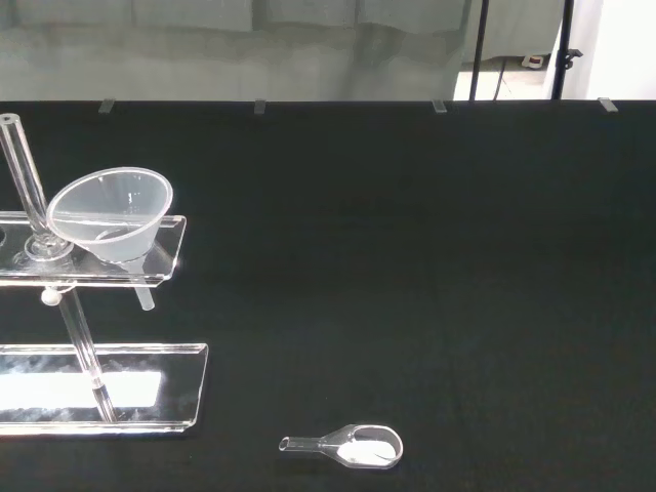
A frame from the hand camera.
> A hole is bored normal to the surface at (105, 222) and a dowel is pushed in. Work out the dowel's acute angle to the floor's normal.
About 19 deg.
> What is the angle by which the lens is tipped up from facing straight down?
About 50 deg.
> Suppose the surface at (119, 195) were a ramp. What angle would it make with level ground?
About 67 deg.
